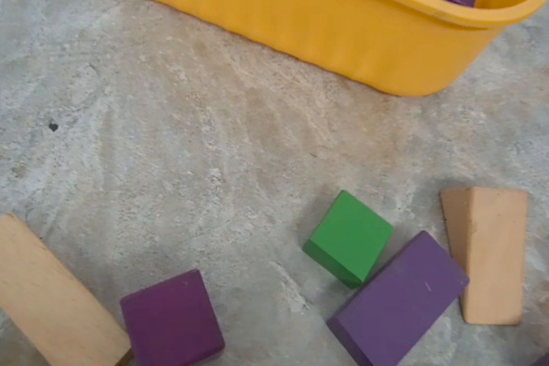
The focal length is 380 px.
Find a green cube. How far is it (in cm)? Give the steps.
Location: (346, 244)
Edges: (329, 271), (371, 209)
Span in pixels = sqrt((371 - 329)^2 + (271 - 209)^2) = 75 px
Physical span: about 3.2 cm
Depth = focal length * physical span / span in pixels = 380 * 3.2 / 75 = 16.2 cm
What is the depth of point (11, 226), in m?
0.150
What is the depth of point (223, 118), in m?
0.199
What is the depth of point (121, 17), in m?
0.216
